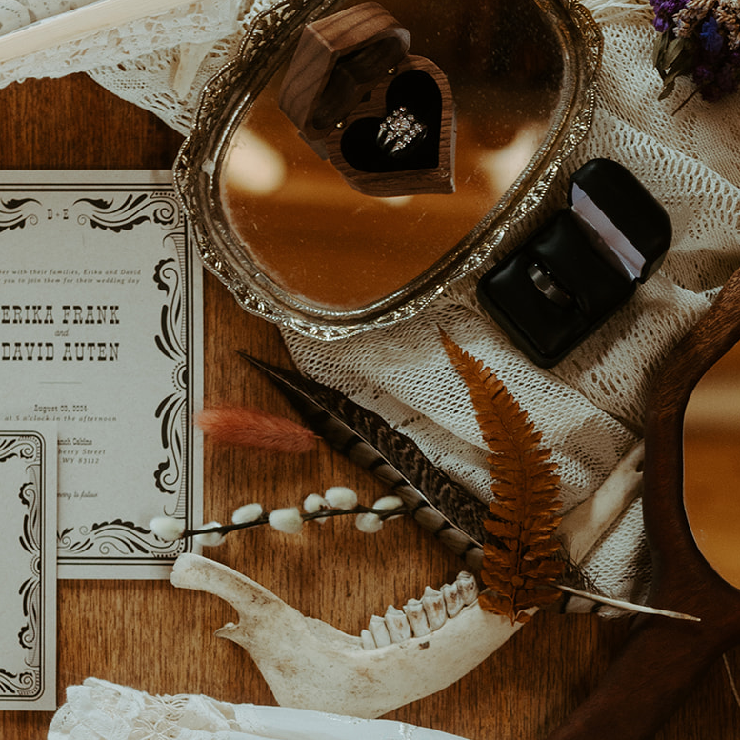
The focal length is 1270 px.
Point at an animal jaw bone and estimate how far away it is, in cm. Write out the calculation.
Pixel: (409, 656)
Edge pixels: (258, 665), (637, 496)
Apparent size = sqrt((637 - 258)^2 + (665 - 496)^2) = 415 px
Real size ≈ 18.0 cm
Distance from the camera = focal length * real size / apparent size = 1270 * 18.0 / 415 = 55.1 cm
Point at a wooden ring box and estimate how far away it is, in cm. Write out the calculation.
Pixel: (366, 97)
Edge pixels: (311, 22), (437, 194)
Apparent size = sqrt((437 - 311)^2 + (194 - 22)^2) = 213 px
Real size ≈ 8.7 cm
Distance from the camera = focal length * real size / apparent size = 1270 * 8.7 / 213 = 51.9 cm
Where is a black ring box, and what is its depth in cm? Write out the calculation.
Pixel: (578, 263)
Edge pixels: (510, 339), (645, 189)
Apparent size = sqrt((645 - 510)^2 + (339 - 189)^2) = 202 px
Real size ≈ 8.5 cm
Distance from the camera = focal length * real size / apparent size = 1270 * 8.5 / 202 = 53.4 cm
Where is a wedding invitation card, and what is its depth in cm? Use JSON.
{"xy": [69, 341], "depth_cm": 56.4}
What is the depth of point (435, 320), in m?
0.550
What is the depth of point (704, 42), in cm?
51.7
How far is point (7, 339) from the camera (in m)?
0.564
